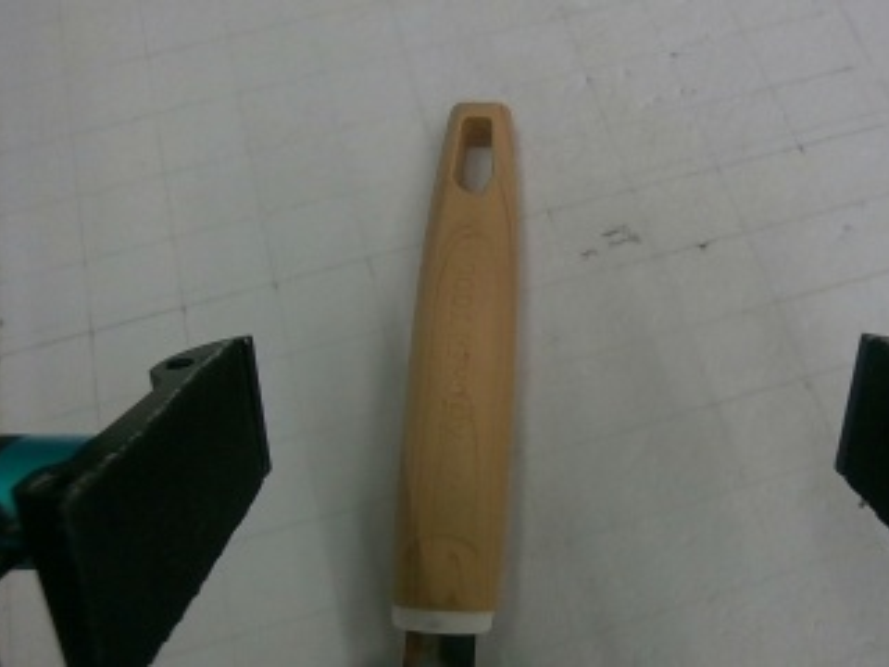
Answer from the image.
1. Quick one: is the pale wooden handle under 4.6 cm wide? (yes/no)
Yes
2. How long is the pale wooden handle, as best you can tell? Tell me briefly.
Judging from the image, the pale wooden handle is about 11.6 cm long.
